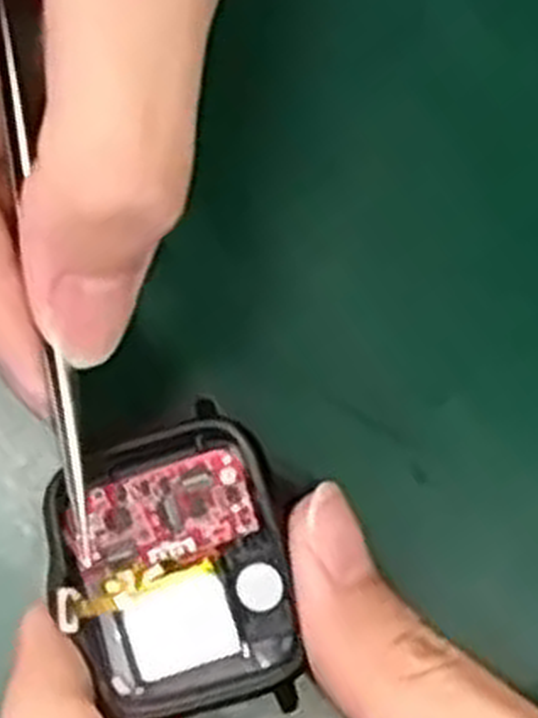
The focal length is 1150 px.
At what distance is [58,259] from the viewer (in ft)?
0.54

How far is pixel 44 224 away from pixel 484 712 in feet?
0.30

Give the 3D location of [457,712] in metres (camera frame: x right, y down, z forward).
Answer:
(0.026, 0.049, 0.164)

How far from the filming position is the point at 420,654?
168 mm

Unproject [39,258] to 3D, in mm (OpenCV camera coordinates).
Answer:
(-33, -15, 165)

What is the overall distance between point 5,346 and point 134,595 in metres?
0.04

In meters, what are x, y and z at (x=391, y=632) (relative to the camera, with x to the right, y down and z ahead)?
(0.018, 0.040, 0.170)

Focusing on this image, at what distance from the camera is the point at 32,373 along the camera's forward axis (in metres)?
0.18

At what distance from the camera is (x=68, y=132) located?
15.6 cm

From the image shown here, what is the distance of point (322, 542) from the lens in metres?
0.18

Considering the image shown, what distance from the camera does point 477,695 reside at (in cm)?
16.5

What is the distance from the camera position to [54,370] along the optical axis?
0.18 m

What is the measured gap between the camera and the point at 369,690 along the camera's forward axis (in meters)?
0.17

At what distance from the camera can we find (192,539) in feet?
0.60

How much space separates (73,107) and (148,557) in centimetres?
7.2
